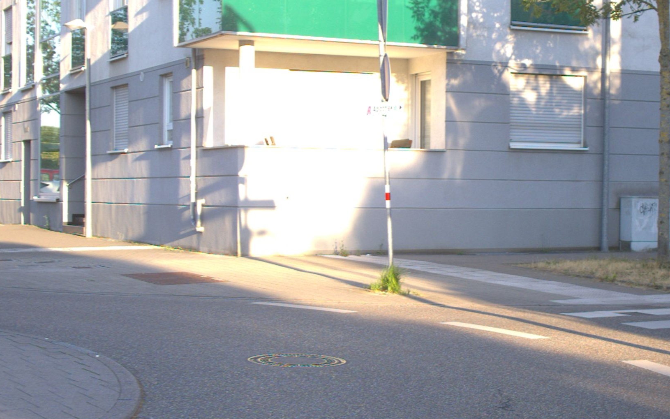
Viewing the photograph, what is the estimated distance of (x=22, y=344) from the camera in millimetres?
12586

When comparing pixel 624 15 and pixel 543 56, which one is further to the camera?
pixel 543 56

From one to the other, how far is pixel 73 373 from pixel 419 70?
15731mm

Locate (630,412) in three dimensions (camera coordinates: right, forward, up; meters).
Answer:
(2.05, 9.78, -1.40)

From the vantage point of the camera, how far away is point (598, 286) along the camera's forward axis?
63.8ft

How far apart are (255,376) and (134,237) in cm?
1783

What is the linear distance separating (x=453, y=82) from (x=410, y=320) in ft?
31.3

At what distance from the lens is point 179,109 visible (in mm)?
26274

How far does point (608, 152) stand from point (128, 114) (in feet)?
32.7

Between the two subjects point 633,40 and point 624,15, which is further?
point 633,40

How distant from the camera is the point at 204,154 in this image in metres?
24.3

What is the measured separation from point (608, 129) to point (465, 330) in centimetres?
1235

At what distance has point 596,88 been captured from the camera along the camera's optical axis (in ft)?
84.8

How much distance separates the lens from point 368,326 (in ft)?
49.0

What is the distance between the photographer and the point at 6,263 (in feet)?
77.1

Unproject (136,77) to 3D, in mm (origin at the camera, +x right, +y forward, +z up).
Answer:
(-3986, 28306, 2637)

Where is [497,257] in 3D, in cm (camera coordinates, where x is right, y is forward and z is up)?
(288, 2486, -85)

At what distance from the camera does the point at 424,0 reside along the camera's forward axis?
2351 centimetres

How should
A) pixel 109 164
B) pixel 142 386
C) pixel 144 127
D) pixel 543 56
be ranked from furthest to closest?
1. pixel 109 164
2. pixel 144 127
3. pixel 543 56
4. pixel 142 386

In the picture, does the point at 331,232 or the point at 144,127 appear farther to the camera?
the point at 144,127

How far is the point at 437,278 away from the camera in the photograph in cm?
2029

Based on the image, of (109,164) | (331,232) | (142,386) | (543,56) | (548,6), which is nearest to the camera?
(142,386)

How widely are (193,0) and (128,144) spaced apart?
644cm
